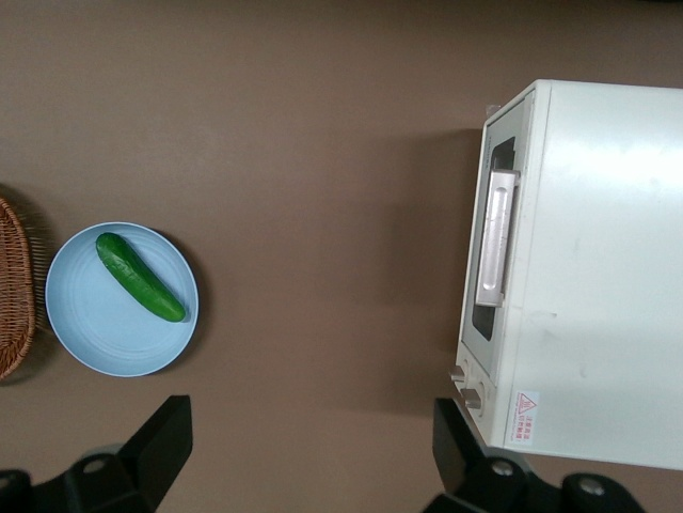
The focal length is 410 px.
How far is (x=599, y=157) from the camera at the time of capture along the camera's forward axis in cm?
36.9

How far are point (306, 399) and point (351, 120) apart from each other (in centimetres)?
41.2

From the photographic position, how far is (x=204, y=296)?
0.605 m

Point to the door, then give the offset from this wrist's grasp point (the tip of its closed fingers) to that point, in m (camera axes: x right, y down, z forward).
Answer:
[477, 321], offset (0.166, 0.023, 0.334)

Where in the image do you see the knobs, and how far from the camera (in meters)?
(471, 402), 0.447 meters

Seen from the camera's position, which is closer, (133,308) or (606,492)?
(606,492)

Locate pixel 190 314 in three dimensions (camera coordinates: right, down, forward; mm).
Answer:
(-226, 83, 595)

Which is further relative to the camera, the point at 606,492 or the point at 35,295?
the point at 35,295

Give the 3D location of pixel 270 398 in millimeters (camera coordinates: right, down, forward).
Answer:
(-114, 212, 617)

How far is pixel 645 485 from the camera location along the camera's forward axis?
601 millimetres

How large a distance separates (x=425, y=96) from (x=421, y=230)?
186mm

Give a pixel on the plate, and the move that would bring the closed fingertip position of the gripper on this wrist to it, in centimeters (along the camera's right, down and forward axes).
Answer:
(108, 321), offset (-34.3, 4.2, 45.1)

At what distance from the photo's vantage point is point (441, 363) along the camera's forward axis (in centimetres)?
60.4

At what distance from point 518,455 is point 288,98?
565 mm

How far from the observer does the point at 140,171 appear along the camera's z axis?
592 mm

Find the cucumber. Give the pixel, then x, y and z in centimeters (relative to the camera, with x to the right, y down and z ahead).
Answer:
(140, 277), at (-28.3, 2.8, 56.2)

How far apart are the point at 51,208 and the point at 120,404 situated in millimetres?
310

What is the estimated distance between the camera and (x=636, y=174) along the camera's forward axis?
1.211 feet

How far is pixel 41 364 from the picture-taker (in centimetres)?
62.2

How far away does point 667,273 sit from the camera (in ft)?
1.236
